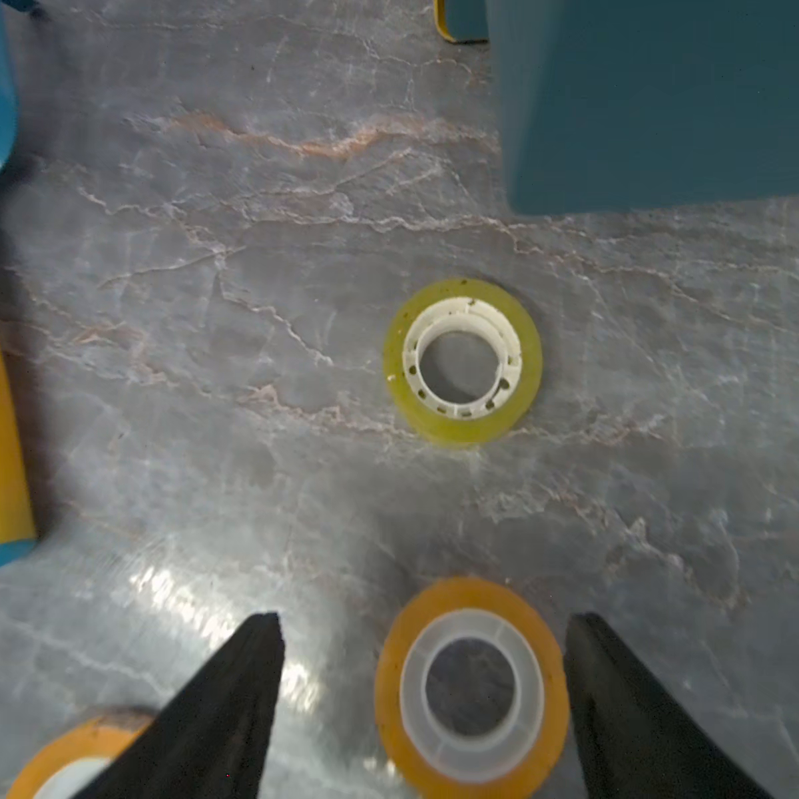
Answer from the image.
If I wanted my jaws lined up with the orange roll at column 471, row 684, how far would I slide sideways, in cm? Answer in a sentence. The side offset from the fingertips to the orange roll at column 471, row 684 works out to 1.4 centimetres right.
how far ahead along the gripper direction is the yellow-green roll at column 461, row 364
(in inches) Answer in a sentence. The forward distance from the fingertips along the tool axis to the yellow-green roll at column 461, row 364 is 2.9 inches.
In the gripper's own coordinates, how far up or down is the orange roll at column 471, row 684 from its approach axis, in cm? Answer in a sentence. The TCP, moving up or down in the gripper's frame to center on the orange roll at column 471, row 684, needs to go 4.1 centimetres down.
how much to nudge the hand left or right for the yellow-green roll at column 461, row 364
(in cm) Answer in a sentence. The horizontal offset in the image from the tool tip to the yellow-green roll at column 461, row 364 is 1.3 centimetres right.
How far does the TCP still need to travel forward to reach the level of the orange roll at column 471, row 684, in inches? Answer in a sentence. The forward distance from the fingertips along the tool axis to the orange roll at column 471, row 684 is 0.7 inches.
